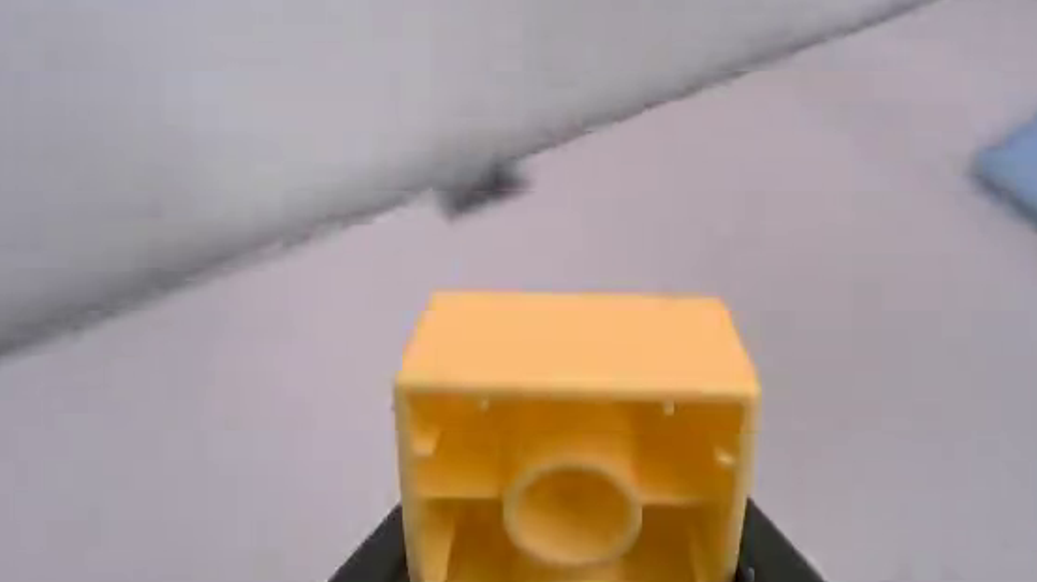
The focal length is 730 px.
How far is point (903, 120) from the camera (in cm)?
62.7
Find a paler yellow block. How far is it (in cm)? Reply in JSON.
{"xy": [575, 427], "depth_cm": 6.9}
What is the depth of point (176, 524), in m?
0.322
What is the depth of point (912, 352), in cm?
45.8
